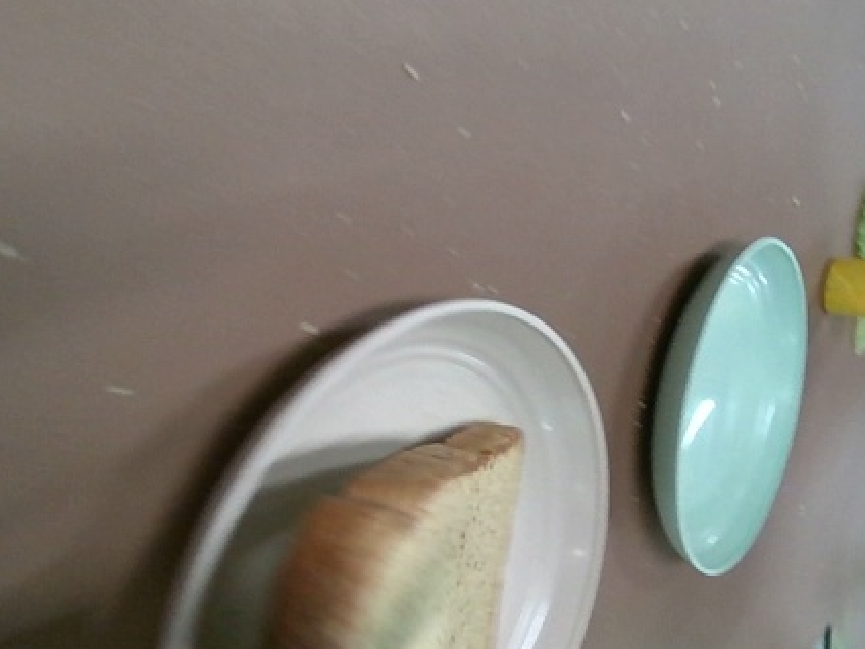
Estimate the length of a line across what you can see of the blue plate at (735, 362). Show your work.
Real span ~ 18.6 cm
Edges: (700, 571), (755, 240)
Span in the image = sqrt((755 - 700)**2 + (571 - 240)**2) = 336 px
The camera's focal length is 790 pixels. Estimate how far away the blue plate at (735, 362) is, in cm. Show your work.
Distance = focal length * real span / span in the image = 790 * 18.6 / 336 = 43.7 cm
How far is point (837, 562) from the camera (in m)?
0.881
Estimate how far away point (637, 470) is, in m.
0.406
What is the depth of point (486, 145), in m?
0.266
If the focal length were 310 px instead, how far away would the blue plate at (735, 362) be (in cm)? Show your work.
Distance = focal length * real span / span in the image = 310 * 18.6 / 336 = 17.2 cm
